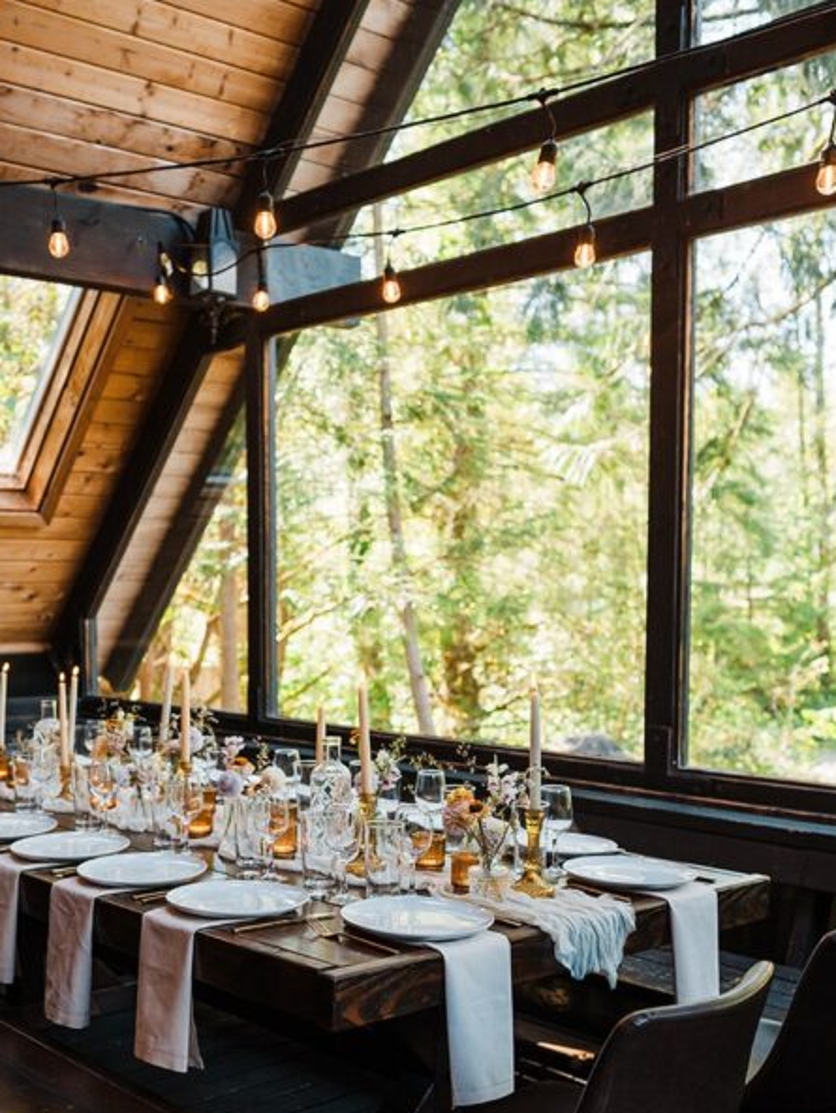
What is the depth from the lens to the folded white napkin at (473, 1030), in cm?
220.7
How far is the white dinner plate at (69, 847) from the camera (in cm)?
295.2
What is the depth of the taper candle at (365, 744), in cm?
262.9
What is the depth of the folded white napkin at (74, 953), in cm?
259.2
